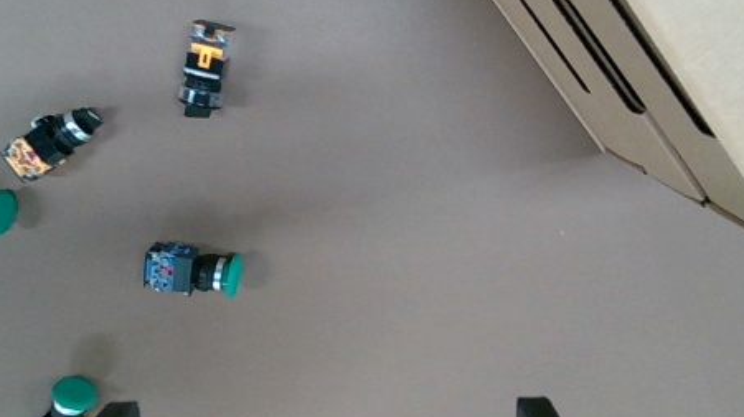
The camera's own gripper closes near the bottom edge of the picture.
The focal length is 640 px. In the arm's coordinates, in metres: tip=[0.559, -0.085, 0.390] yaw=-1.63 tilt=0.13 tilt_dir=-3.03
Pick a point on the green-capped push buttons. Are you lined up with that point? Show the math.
Green-capped push buttons: pixel (195, 272)
Spot straight below the gripper: (344, 137)
Gap right in the image ~ -0.130 m
Gap up in the image ~ -0.111 m
Image right, in the arm's axes = (cos(yaw), sin(yaw)) = (cos(-1.63), sin(-1.63)) = (-0.059, -0.998)
Image up, in the arm's axes = (-sin(yaw), cos(yaw)) = (0.998, -0.059)
Move = gap right * image right + gap up * image up = -0.130 * (-0.059, -0.998) + (-0.111) * (0.998, -0.059) = (-0.103, 0.136) m
Target = tip + move = (0.559, -0.085) + (-0.103, 0.136) = (0.456, 0.051) m
Distance to move = sqrt((-0.103)**2 + 0.136**2) = 0.171 m
Lined up (within 0.02 m)? 0.171 >= 0.02, so no
